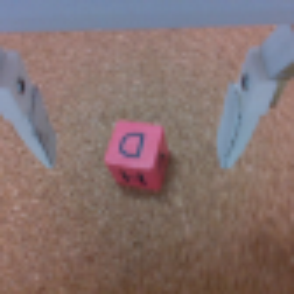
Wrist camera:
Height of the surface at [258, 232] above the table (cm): 0.0
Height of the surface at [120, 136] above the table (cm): 3.6
